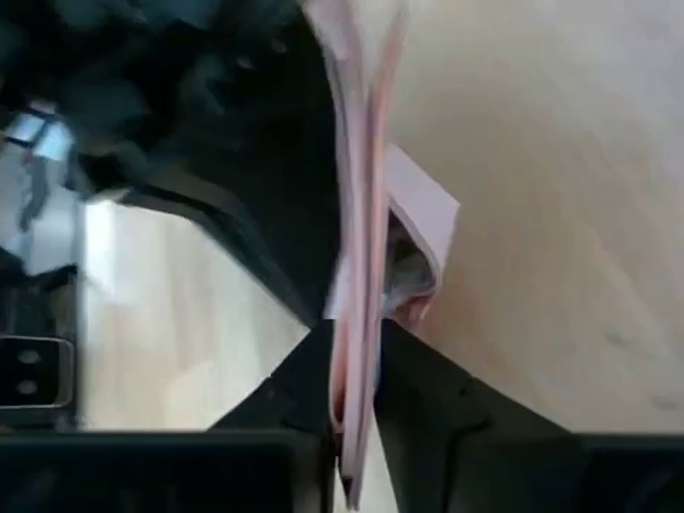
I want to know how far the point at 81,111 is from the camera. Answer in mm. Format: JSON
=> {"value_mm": 98}
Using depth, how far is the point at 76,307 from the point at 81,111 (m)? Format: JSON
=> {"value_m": 0.233}
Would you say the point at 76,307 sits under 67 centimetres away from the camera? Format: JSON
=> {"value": true}
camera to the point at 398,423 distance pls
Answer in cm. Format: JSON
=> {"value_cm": 8.1}
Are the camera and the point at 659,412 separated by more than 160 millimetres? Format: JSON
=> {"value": false}
